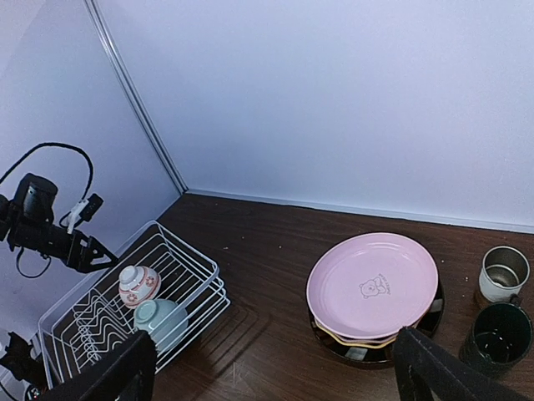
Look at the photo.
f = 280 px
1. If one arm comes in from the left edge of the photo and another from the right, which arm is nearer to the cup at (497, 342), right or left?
Right
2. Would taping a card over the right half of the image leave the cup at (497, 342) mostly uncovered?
No
